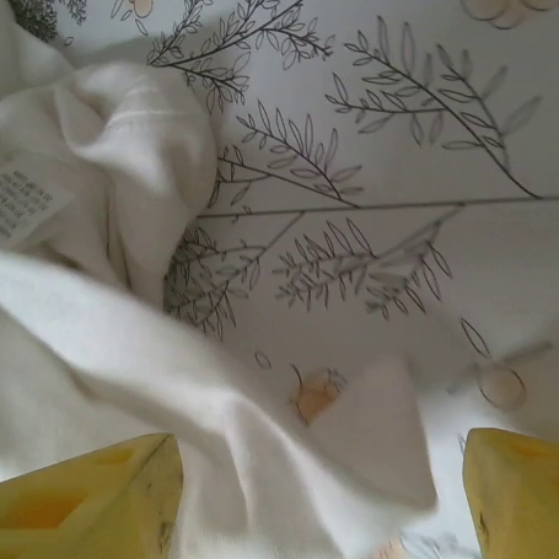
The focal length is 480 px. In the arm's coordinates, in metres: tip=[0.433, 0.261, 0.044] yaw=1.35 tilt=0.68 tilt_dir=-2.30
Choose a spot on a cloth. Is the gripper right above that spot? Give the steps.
Cloth: at (375, 449)
Where the gripper would land: (371, 416)
Error right in the picture ≈ 0.002 m
Error up in the picture ≈ -0.006 m
Picture right, in the arm's axes = (cos(yaw), sin(yaw)) = (cos(1.35), sin(1.35)) = (0.219, 0.976)
Picture up, in the arm's axes = (-sin(yaw), cos(yaw)) = (-0.976, 0.219)
Move = error right × picture right + error up × picture up = 0.002 × (0.219, 0.976) + (-0.006) × (-0.976, 0.219) = (0.006, 0.001) m
New position = tip + move = (0.433, 0.261) + (0.006, 0.001) = (0.439, 0.262) m
Length of the move = √(0.006² + 0.001²) = 0.006 m
Lined up (within 0.02 m)? 0.006 < 0.02, so yes
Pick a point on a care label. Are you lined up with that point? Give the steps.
Care label: at (6, 203)
Where the gripper would land: (371, 416)
Error right in the picture ≈ -0.092 m
Error up in the picture ≈ 0.050 m
Picture right, in the arm's axes = (cos(yaw), sin(yaw)) = (cos(1.35), sin(1.35)) = (0.219, 0.976)
Picture up, in the arm's axes = (-sin(yaw), cos(yaw)) = (-0.976, 0.219)
Move = error right × picture right + error up × picture up = -0.092 × (0.219, 0.976) + 0.050 × (-0.976, 0.219) = (-0.069, -0.079) m
New position = tip + move = (0.433, 0.261) + (-0.069, -0.079) = (0.364, 0.182) m
Length of the move = √((-0.069)² + (-0.079)²) = 0.105 m
Lined up (within 0.02 m)? 0.105 ≥ 0.02, so no
